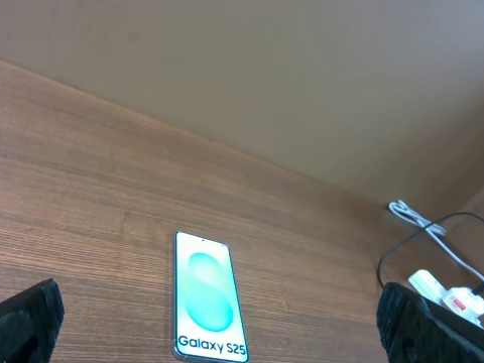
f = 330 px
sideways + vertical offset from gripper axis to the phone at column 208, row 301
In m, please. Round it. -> Left: 0.02 m, down: 0.17 m.
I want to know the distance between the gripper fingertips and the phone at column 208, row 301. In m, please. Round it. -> Roughly 0.24 m.
